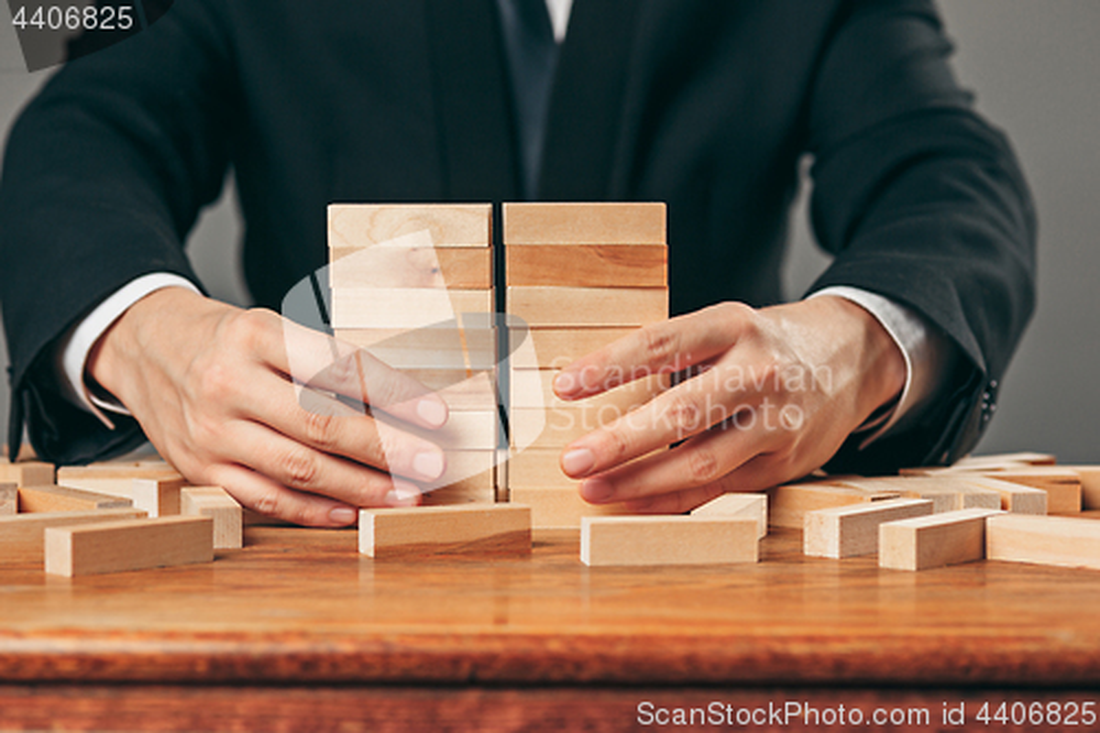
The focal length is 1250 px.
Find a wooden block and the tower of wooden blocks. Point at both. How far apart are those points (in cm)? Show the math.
Wooden block: at (667, 540), depth ~ 47.3 cm
Tower of wooden blocks: at (568, 324), depth ~ 54.1 cm
Gap in the image plane ~ 9.1 cm
Depth gap = 54.1 - 47.3 = 6.8 cm
Straight-line distance = sqrt(gap in the image plane**2 + depth gap**2) = sqrt(9.1**2 + 6.8**2) = 11.4 cm
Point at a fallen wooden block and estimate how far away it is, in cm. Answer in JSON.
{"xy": [443, 531], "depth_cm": 48.9}
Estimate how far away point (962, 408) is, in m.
0.649
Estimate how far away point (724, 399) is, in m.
0.535
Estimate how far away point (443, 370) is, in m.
0.538
